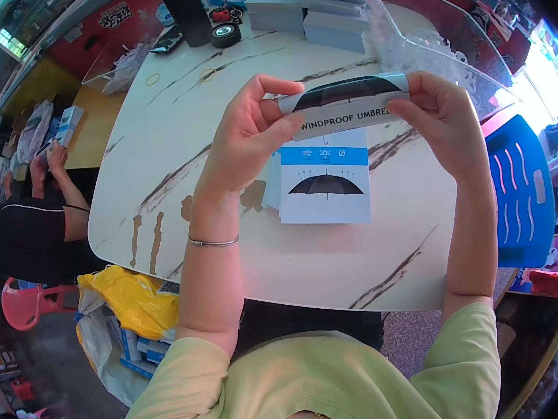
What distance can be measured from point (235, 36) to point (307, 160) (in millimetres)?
335

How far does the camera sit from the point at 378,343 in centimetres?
38.6

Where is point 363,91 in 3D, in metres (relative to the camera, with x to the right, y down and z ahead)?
(0.075, -0.101, 0.165)

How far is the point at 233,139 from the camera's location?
18.3 cm

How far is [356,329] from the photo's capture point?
37.9 centimetres

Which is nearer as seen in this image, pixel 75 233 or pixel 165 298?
pixel 165 298

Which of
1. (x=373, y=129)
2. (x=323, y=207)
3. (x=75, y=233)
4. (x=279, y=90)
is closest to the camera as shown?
(x=279, y=90)

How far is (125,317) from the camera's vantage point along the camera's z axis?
23.4 centimetres

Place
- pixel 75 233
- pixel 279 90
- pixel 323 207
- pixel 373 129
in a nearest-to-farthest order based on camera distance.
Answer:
pixel 279 90, pixel 323 207, pixel 373 129, pixel 75 233

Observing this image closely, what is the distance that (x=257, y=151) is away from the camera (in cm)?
18.4

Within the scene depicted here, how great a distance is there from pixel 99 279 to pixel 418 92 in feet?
1.58

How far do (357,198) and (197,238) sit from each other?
0.20m

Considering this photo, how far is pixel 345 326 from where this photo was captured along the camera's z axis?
1.232ft

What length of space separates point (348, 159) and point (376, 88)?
0.14m

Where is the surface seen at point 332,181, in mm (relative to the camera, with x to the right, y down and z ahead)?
(72, -38, 293)

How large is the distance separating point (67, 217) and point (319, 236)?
2.033 ft

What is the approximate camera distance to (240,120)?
7.00 inches

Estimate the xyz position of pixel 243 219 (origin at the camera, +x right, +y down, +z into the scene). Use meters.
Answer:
(-0.050, 0.014, 0.314)

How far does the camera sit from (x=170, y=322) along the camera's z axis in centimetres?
27.5

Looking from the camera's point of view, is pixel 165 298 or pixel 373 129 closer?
pixel 165 298

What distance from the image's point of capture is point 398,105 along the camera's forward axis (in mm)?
161

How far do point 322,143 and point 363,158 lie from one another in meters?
0.06
